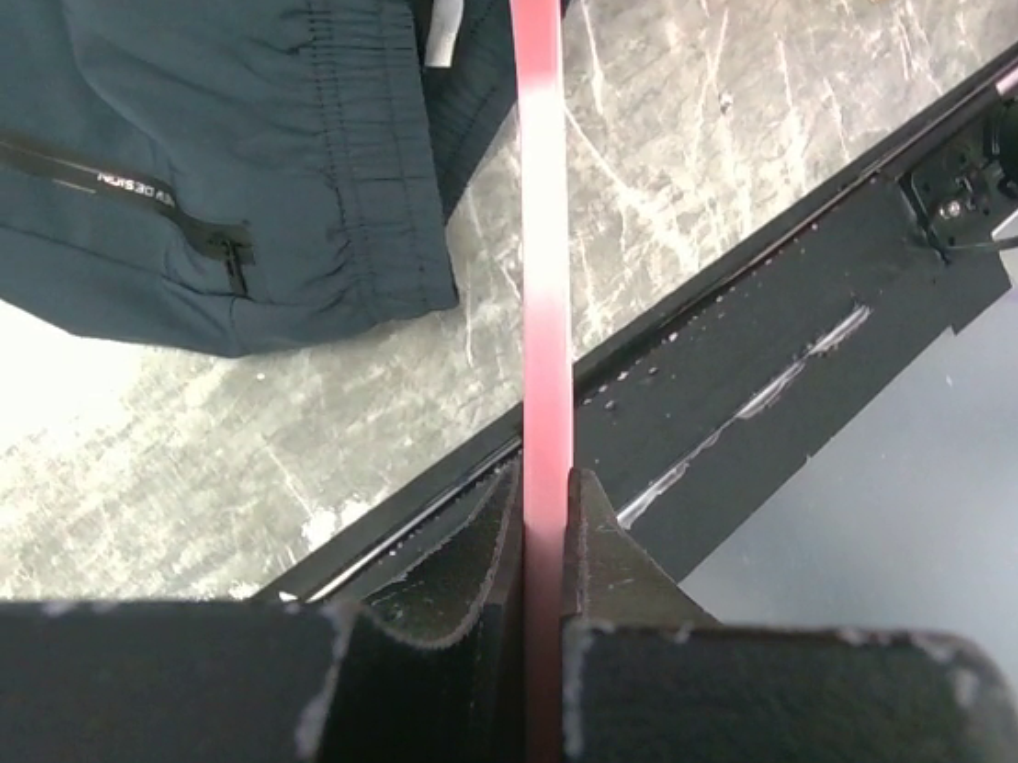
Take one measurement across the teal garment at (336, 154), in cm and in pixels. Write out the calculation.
True size: about 16.6 cm
Opposite edges: (70, 154), (482, 154)
Size in pixels = 482 - 70 = 412 px
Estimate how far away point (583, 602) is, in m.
0.079
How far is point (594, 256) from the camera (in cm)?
39.0
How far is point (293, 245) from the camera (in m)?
0.285
